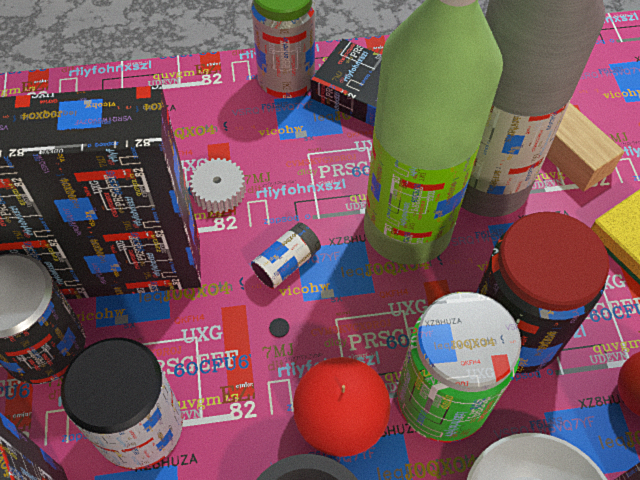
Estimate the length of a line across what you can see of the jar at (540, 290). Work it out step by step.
Real span ≈ 8.5 cm
Edges: (491, 254), (582, 321)
Apparent span = √((582 − 491)² + (321 − 254)²) = 113 px
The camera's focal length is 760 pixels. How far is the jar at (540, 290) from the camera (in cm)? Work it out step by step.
Distance = focal length × real span ÷ apparent span = 760 × 8.5 ÷ 113 = 57.2 cm
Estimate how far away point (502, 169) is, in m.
0.690
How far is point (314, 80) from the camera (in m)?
0.808
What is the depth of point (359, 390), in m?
0.591
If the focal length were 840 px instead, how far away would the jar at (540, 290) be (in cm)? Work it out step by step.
Distance = focal length × real span ÷ apparent span = 840 × 8.5 ÷ 113 = 63.2 cm
